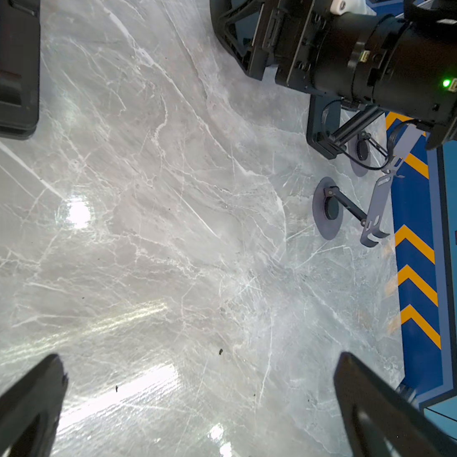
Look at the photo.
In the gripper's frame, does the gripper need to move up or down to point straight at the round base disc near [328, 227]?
down
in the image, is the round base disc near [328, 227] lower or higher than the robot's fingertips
higher
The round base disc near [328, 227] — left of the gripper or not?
no
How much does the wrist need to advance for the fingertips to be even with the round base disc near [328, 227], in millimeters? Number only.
290
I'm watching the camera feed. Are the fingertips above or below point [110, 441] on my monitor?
above
